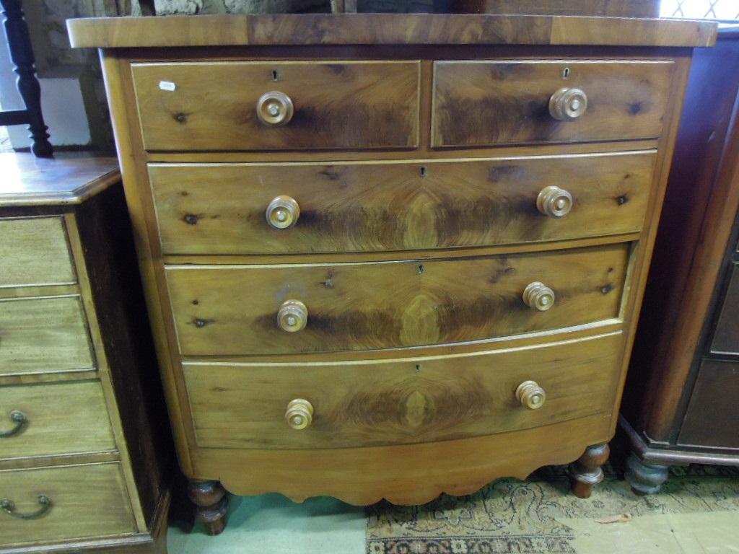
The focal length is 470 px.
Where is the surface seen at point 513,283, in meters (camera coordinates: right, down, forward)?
(0.26, 0.01, 0.85)

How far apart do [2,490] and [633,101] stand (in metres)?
1.28

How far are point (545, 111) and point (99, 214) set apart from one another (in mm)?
729

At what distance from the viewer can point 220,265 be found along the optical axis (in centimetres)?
78

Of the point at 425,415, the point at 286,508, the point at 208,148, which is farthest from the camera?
the point at 286,508

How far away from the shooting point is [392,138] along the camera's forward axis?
2.37ft

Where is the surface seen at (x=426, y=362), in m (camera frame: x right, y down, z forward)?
(0.10, 0.16, 0.87)

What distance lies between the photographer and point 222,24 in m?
0.65

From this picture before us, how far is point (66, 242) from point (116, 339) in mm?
194

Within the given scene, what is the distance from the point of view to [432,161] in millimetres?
744

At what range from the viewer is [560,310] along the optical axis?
89 cm

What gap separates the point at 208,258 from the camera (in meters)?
0.78

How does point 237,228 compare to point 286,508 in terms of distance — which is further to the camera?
point 286,508

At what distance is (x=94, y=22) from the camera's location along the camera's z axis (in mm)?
647

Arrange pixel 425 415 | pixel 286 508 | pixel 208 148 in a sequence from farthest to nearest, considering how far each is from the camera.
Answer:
pixel 286 508 > pixel 425 415 > pixel 208 148

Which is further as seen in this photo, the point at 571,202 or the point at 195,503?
the point at 195,503

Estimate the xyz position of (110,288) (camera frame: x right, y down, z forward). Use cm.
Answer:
(-44, 2, 80)

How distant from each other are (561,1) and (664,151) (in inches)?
12.2

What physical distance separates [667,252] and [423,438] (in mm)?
664

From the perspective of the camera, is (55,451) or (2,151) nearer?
(55,451)

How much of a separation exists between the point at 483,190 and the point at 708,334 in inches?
23.5

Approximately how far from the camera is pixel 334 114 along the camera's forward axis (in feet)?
2.31

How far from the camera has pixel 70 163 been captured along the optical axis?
93 centimetres
